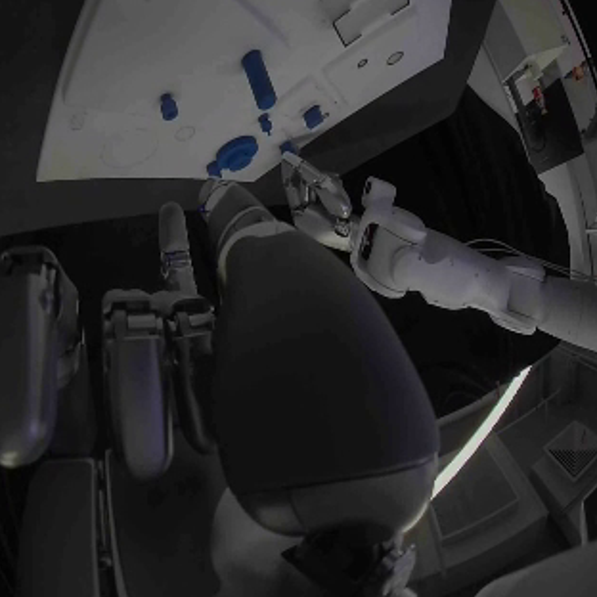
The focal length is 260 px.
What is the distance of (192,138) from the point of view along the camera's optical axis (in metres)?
0.251

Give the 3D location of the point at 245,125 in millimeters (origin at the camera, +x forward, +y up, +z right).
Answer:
(282, 171, -59)

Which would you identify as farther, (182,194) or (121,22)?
(182,194)

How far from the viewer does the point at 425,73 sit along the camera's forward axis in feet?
1.101

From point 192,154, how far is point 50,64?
19.9 centimetres

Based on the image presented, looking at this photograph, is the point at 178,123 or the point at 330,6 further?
the point at 178,123

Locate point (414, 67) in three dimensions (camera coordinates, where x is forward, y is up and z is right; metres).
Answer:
(0.298, 0.253, 0.182)

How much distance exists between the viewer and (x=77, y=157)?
167 millimetres

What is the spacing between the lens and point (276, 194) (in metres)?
0.690

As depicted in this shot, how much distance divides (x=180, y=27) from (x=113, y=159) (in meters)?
0.155

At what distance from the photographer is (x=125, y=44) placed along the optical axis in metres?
0.098

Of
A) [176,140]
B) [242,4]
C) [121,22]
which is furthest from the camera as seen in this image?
[176,140]

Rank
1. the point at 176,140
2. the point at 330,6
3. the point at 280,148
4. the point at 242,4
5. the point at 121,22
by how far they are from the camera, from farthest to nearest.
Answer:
1. the point at 280,148
2. the point at 176,140
3. the point at 330,6
4. the point at 242,4
5. the point at 121,22

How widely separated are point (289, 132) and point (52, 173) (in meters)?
0.319

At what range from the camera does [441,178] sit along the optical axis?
3.673 ft

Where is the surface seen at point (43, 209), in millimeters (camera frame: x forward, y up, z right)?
(199, 82, -306)

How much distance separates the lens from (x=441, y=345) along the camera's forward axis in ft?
4.066

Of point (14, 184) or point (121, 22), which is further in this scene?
point (14, 184)

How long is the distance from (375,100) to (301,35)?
0.238 m

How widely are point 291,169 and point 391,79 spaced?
192mm

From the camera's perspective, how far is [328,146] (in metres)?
0.495

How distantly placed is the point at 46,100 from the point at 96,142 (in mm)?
65

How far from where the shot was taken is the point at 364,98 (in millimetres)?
340
